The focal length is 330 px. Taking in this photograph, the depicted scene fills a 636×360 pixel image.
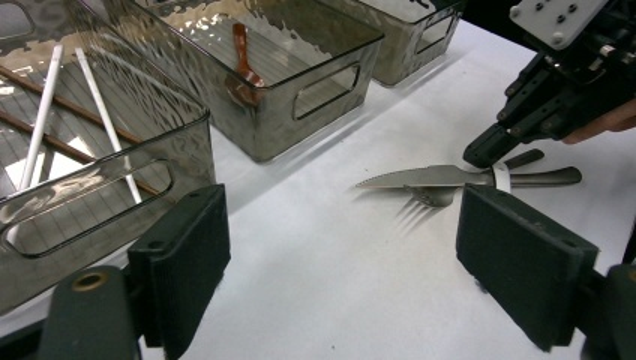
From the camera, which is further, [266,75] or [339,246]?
[266,75]

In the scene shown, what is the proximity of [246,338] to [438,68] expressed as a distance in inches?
15.49

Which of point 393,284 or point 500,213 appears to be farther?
point 393,284

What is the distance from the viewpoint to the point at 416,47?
0.365 metres

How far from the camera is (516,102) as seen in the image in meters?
0.267

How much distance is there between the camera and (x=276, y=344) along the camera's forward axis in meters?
0.190

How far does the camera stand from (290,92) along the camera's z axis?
0.798 ft

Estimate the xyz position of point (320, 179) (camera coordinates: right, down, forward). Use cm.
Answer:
(0.2, -0.1, 27.8)

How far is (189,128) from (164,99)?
75 millimetres

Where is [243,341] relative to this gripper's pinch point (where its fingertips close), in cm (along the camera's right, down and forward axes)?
(-5.3, 8.7, 7.6)

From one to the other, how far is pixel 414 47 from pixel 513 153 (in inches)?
6.13

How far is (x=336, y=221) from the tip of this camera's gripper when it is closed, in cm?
14.1

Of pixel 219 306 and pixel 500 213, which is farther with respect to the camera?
pixel 219 306

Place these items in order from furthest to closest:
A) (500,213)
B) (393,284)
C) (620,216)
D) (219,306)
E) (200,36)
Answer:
(200,36) > (620,216) > (393,284) > (219,306) > (500,213)

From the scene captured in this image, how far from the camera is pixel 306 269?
22.4 cm

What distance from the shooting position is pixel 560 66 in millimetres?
236

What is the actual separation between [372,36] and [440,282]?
0.743ft

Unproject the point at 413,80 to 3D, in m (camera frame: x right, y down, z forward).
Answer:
(0.118, -0.124, 0.401)

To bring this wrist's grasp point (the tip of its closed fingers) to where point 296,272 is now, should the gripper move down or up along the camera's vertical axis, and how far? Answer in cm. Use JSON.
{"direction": "down", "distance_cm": 5.5}

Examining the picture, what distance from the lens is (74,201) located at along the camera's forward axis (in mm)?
231

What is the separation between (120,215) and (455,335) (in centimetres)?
22.2

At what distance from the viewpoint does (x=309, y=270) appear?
223 millimetres

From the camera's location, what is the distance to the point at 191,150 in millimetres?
203

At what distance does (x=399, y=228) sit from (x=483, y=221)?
17.1cm

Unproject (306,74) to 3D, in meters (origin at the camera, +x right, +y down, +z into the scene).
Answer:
(-0.008, -0.080, 0.244)

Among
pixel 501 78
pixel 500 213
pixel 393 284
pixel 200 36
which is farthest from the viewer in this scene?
pixel 501 78

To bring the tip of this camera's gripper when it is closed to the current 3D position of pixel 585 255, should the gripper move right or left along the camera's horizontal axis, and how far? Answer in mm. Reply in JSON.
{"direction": "right", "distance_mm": 43}
